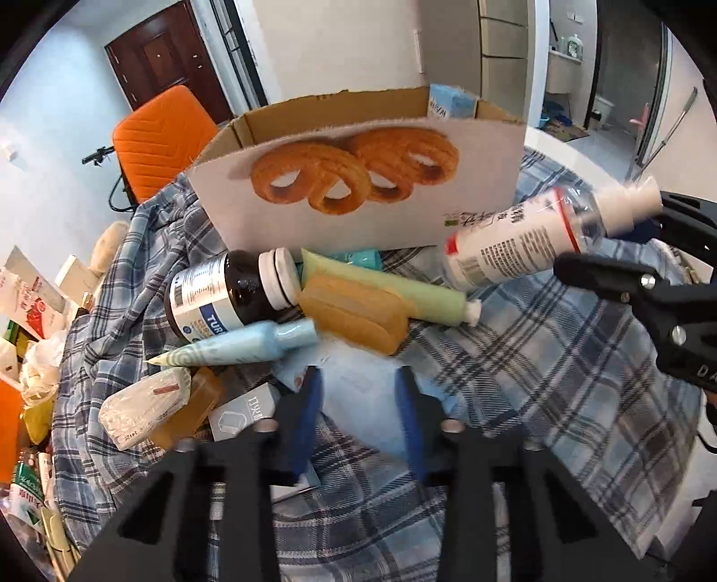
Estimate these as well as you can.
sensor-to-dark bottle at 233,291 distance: 5.8 inches.
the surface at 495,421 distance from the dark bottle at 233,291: 6.2 inches.
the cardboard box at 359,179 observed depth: 5.7 inches.
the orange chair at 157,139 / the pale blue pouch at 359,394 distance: 43.6 inches.
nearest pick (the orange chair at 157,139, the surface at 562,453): The surface at 562,453.
